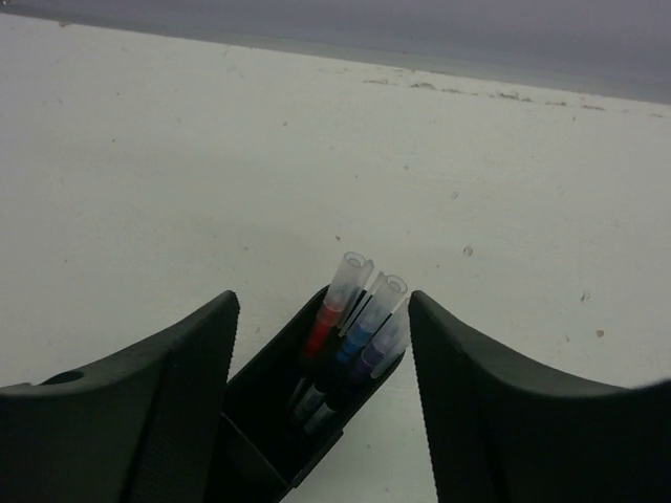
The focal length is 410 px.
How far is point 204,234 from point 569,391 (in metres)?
0.282

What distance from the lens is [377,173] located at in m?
0.326

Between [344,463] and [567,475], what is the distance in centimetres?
23.7

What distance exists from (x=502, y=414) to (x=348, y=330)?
13.2 cm

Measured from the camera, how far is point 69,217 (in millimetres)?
312

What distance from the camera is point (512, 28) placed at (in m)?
0.337

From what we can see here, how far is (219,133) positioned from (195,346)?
0.270 metres

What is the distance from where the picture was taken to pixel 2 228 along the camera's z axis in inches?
12.16

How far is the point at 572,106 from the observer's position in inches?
13.68

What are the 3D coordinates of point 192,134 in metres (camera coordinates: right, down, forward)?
(-0.123, -0.099, 0.335)

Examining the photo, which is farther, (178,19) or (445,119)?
(178,19)

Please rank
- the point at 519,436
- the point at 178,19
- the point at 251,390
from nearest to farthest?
1. the point at 519,436
2. the point at 251,390
3. the point at 178,19

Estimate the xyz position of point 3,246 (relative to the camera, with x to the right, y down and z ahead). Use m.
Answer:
(-0.255, -0.006, 0.305)

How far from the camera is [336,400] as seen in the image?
196mm

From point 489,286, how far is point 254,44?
294 millimetres

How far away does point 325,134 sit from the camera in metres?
0.336

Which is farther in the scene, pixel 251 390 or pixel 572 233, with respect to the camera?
pixel 572 233

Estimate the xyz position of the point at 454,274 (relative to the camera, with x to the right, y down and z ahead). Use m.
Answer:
(0.083, 0.014, 0.302)

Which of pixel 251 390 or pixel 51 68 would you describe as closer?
pixel 251 390

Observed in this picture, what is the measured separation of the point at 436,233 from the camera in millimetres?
311

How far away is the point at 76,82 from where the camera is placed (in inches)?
13.76

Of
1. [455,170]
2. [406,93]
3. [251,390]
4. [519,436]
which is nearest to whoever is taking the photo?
[519,436]

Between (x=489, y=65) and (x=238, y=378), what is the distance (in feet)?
1.119
